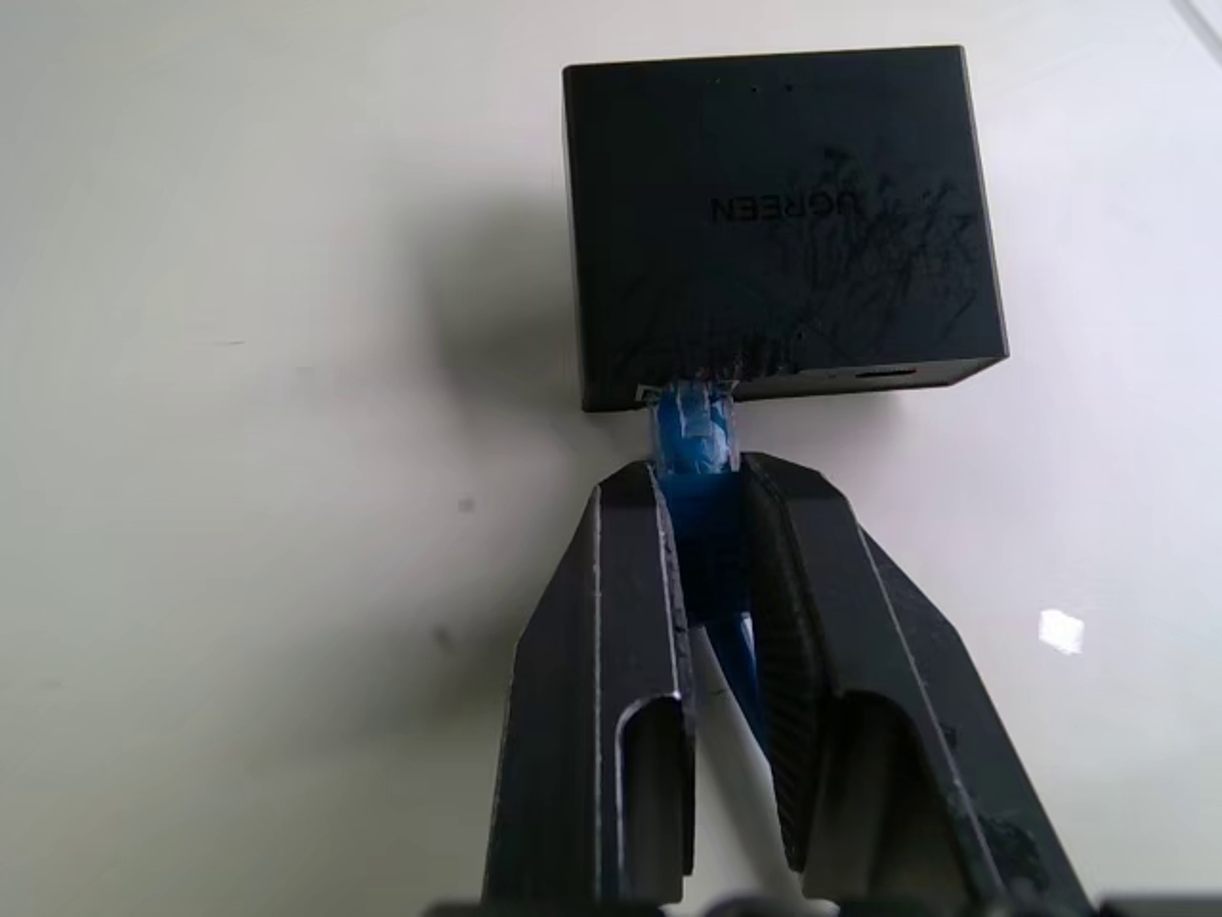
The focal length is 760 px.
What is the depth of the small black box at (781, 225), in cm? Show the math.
Actual span ~ 5.3 cm
Edges: (573, 239), (986, 213)
Apparent span = sqrt((986 - 573)**2 + (239 - 213)**2) = 414 px
Depth = focal length * actual span / apparent span = 760 * 5.3 / 414 = 9.7 cm
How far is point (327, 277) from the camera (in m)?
0.114
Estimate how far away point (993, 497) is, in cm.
11.0
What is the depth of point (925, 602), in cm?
6.8
